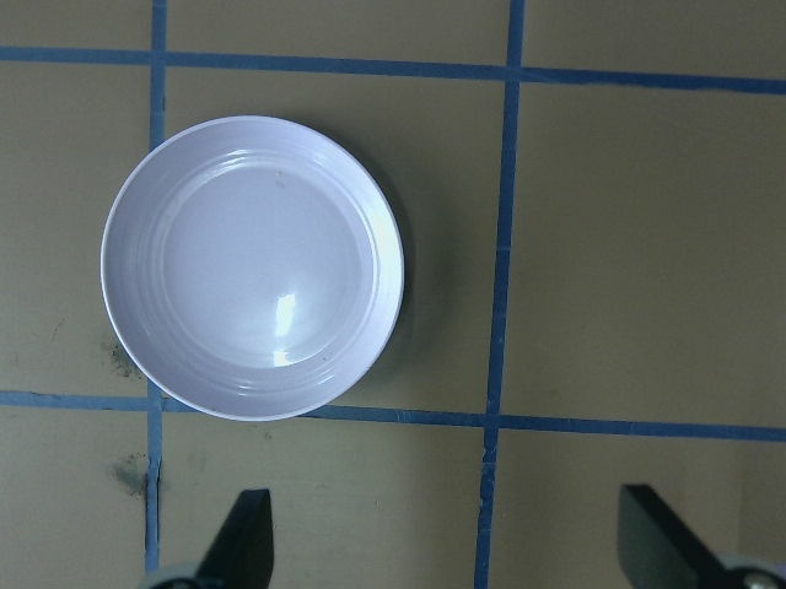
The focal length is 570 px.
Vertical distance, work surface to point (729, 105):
0.0 centimetres
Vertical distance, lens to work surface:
39.8 centimetres
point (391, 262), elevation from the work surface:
1.6 centimetres
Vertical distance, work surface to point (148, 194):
1.8 centimetres
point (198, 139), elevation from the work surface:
2.2 centimetres
